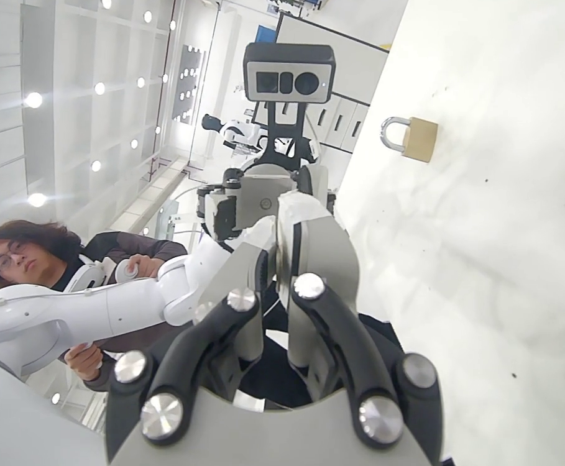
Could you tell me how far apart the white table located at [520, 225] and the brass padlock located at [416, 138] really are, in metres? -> 0.156
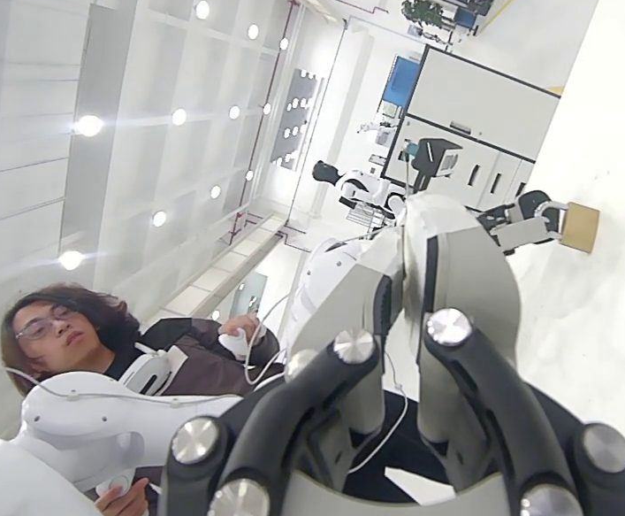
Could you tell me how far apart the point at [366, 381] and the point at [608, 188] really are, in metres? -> 0.406
